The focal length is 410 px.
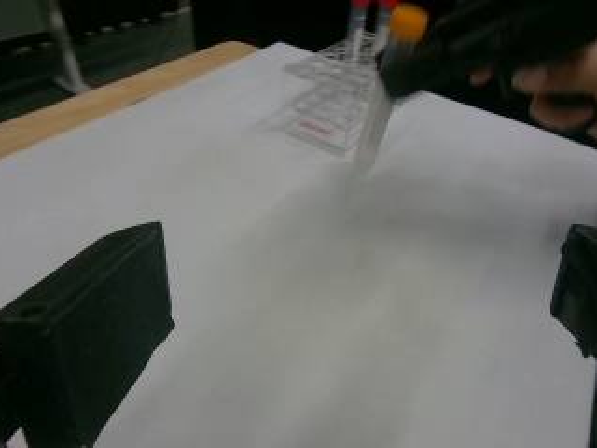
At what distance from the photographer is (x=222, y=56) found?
0.637 meters

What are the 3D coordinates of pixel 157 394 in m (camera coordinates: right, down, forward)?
(-0.080, 0.097, 0.234)

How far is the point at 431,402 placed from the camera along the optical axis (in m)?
0.237

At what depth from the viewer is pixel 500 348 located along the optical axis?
0.870 ft

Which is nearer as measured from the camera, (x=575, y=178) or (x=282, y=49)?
(x=575, y=178)

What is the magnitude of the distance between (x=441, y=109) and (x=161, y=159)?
34.8 centimetres

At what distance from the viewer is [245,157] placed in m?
0.411

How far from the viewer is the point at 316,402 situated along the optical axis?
23.4 centimetres

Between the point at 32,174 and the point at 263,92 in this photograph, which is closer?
the point at 32,174

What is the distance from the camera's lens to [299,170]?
399 millimetres

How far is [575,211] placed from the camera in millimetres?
379

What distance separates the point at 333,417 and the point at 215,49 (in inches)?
23.55

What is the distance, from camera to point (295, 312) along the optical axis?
27.9 cm

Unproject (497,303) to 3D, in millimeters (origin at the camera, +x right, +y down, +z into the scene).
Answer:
(148, 59, 293)

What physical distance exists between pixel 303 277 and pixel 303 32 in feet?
3.971

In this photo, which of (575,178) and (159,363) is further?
(575,178)

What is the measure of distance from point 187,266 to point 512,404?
0.772 feet
